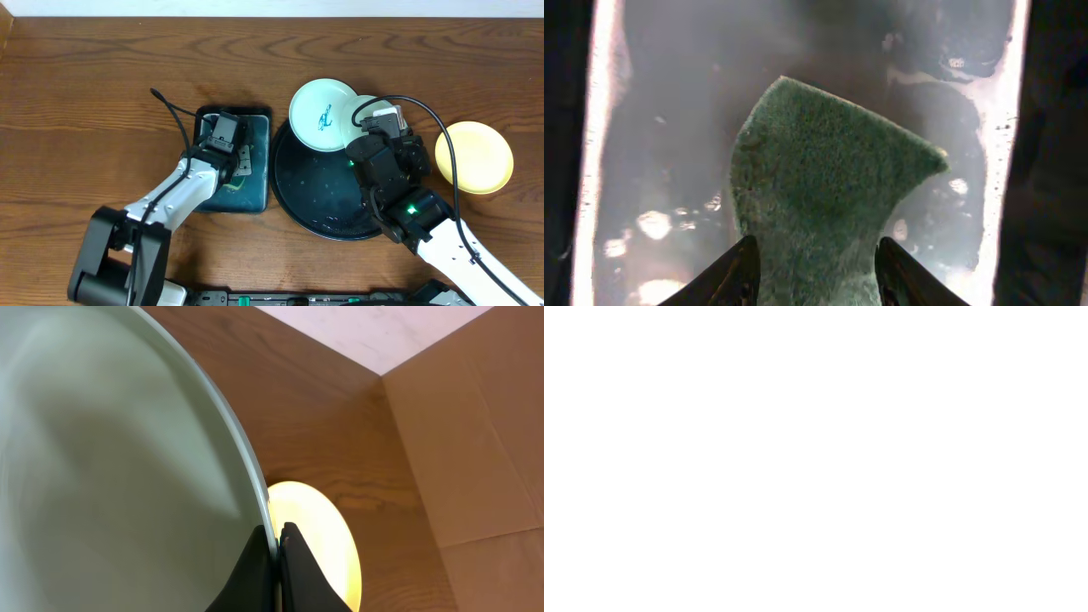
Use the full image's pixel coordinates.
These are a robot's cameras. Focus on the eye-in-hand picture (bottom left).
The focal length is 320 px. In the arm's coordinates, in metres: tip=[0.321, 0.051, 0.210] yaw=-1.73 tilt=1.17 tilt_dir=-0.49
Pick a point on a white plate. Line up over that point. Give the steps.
White plate: pixel (102, 453)
Spot straight below the gripper: (212, 569)
Gap right in the picture: about -0.045 m
Gap up in the picture: about 0.040 m
Picture right, in the arm's axes = (cos(yaw), sin(yaw)) = (cos(-1.73), sin(-1.73)) = (-0.159, -0.987)
Picture up, in the arm's axes = (-sin(yaw), cos(yaw)) = (0.987, -0.159)
Move = gap right * picture right + gap up * picture up = -0.045 * (-0.159, -0.987) + 0.040 * (0.987, -0.159) = (0.047, 0.038) m
New position = tip + move = (0.321, 0.051) + (0.047, 0.038) = (0.368, 0.089) m
Distance to move = sqrt(0.047^2 + 0.038^2) = 0.060 m
Lined up to begin with (within 0.02 m)? 0.060 >= 0.02, so no
